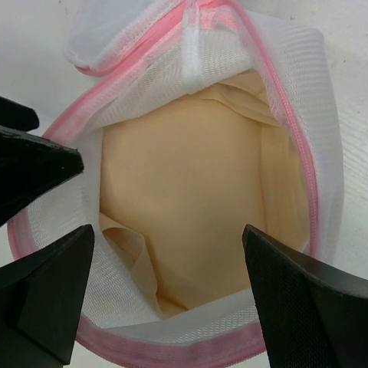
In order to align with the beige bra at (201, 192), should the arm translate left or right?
Should be right.
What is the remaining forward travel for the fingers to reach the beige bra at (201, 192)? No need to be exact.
Approximately 2 centimetres.
